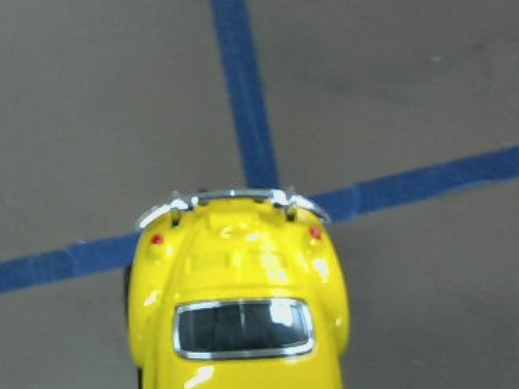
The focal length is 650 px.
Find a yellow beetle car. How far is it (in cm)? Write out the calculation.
Position in the image: (237, 300)
Endpoints: (136, 363), (338, 363)
Size in pixels = 338 - 136 = 202 px
Actual size ≈ 4.1 cm
Depth = focal length · actual size / size in pixels = 650 · 4.1 / 202 = 13.2 cm
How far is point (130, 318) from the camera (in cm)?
13.6
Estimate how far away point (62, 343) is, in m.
0.207
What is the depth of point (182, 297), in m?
0.128
